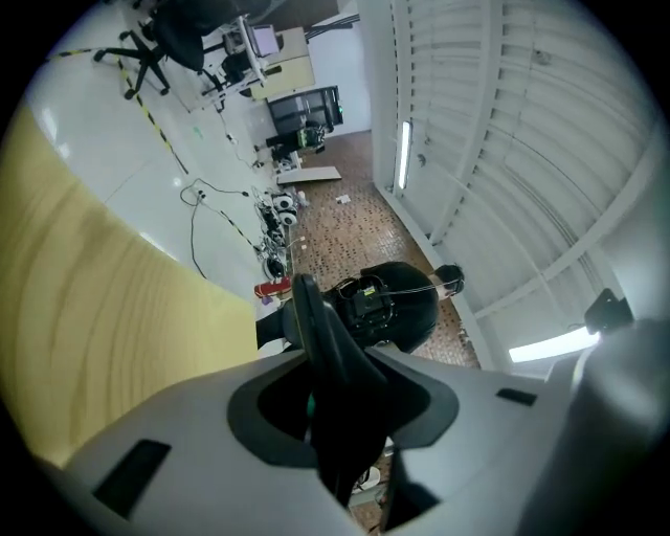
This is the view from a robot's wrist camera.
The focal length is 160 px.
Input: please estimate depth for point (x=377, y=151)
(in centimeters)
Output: 302.1 centimeters
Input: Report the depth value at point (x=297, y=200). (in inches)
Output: 142.1 inches
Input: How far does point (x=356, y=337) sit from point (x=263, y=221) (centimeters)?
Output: 225.4 centimeters
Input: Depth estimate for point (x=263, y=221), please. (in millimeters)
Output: 2261 millimeters
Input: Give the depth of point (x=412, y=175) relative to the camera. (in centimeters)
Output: 273.9 centimeters
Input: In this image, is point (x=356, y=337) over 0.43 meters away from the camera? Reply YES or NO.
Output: YES
